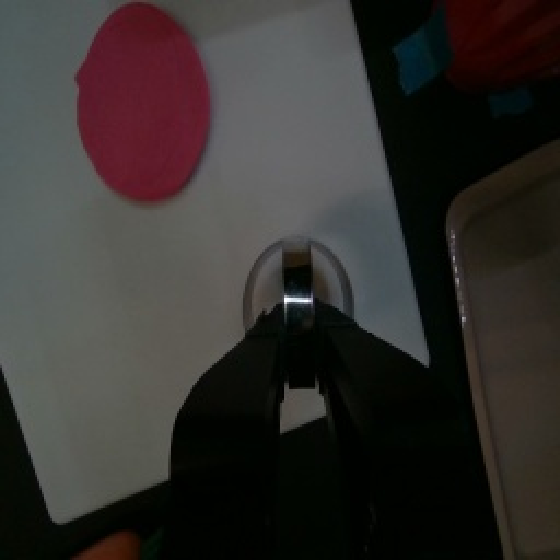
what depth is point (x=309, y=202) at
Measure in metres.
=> Depth: 0.210 m.
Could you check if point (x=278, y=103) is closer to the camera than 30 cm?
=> Yes
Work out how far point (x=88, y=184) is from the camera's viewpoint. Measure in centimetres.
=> That's 21.2 cm.
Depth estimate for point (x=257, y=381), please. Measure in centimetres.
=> About 8.5 cm from the camera.
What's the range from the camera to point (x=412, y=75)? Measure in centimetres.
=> That's 20.8 cm.
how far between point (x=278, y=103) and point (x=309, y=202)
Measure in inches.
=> Roughly 1.9 in.
